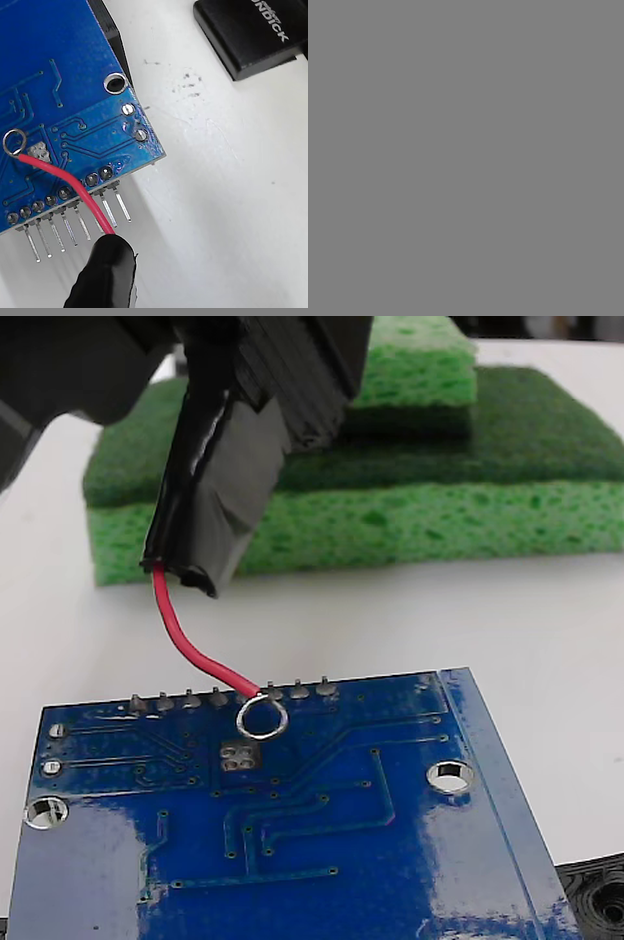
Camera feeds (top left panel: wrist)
Relative to the camera, the black box at <248, 33> sits at a depth of 223 millimeters.
For the spot at pixel <278, 285> versus the spot at pixel <128, 31>, the deeper object is the spot at pixel <128, 31>.
Looking through the camera, the spot at pixel <302, 29> is about 222 millimeters away.
Looking through the camera, the spot at pixel <190, 84> is about 233 millimeters away.
In camera coordinates, the spot at pixel <251, 235> has a depth of 207 millimeters.
The spot at pixel <219, 78> lies at roughly 233 millimeters from the camera.
The depth at the spot at pixel <142, 62> is 238 millimeters.
